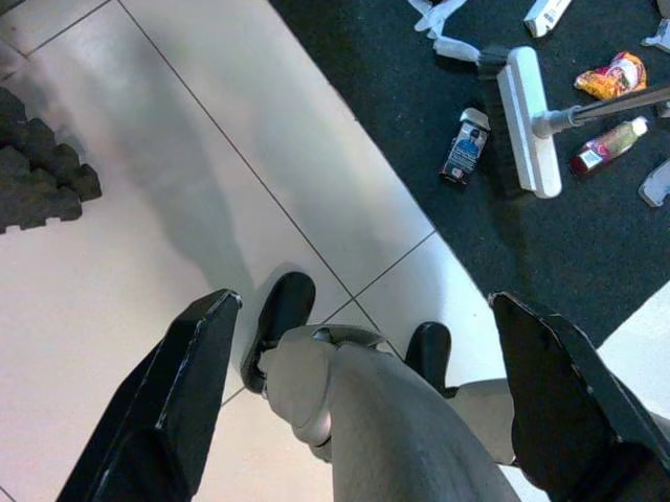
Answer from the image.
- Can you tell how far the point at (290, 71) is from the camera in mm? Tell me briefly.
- 665 mm, roughly.
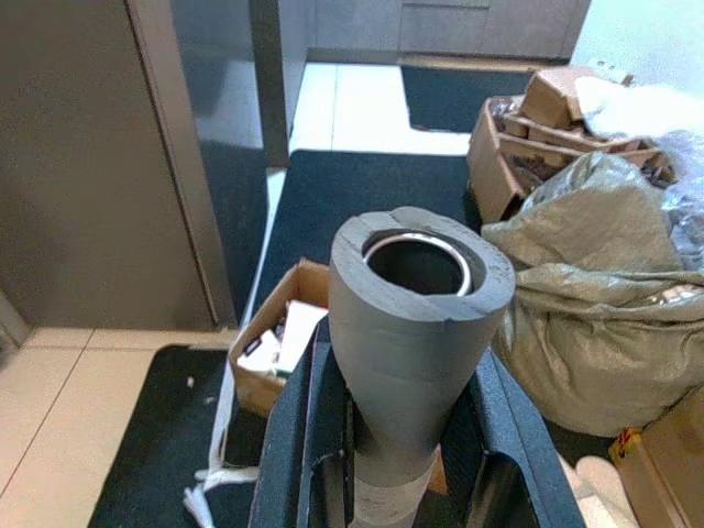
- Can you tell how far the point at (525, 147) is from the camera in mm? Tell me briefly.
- 1166 mm, roughly.
